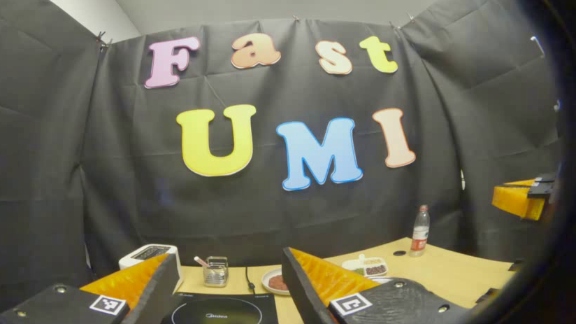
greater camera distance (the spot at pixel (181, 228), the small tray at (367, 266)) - the spot at pixel (181, 228)
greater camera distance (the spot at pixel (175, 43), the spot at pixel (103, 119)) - the spot at pixel (175, 43)
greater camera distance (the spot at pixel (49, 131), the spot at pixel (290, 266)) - the spot at pixel (49, 131)
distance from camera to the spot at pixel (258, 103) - 97.3 centimetres
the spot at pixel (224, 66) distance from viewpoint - 97.3 centimetres
